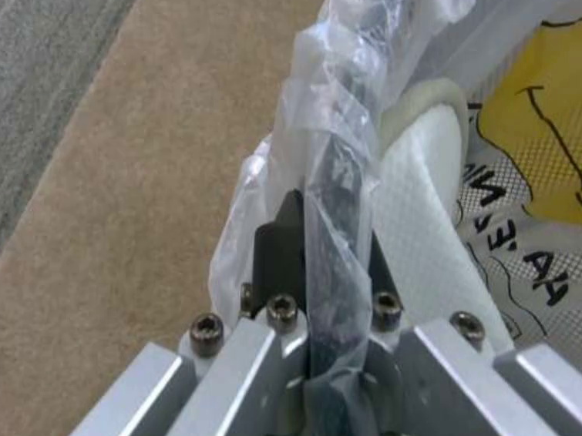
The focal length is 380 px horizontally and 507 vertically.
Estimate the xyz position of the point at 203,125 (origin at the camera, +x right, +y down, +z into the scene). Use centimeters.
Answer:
(-11.2, -9.0, 48.0)

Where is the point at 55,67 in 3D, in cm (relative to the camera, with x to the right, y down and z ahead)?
(-30.9, -14.9, 47.5)

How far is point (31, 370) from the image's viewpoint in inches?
13.29

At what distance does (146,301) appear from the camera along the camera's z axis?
382 mm

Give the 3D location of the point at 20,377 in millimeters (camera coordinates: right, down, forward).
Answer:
(-252, 112, 334)

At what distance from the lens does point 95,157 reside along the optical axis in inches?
17.04

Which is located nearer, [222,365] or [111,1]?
[222,365]

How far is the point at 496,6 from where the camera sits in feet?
0.572

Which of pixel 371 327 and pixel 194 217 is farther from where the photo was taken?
pixel 194 217

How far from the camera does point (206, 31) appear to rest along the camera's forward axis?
0.541 metres

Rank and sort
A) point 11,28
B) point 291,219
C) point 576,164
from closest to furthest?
point 291,219 < point 576,164 < point 11,28

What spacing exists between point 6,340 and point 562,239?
45.2 cm

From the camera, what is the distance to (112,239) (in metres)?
0.399

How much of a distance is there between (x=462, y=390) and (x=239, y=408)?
4.3cm

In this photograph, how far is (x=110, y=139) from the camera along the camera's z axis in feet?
1.461

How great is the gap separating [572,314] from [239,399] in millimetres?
232

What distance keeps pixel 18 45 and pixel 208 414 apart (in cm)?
57.2

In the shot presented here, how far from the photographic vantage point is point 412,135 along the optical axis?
158mm

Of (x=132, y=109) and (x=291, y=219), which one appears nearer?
(x=291, y=219)

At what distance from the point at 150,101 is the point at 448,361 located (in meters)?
0.472

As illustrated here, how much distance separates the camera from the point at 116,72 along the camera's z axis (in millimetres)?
484

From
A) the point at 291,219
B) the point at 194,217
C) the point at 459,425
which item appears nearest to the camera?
the point at 459,425

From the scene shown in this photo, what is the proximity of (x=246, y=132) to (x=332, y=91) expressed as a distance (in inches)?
15.21
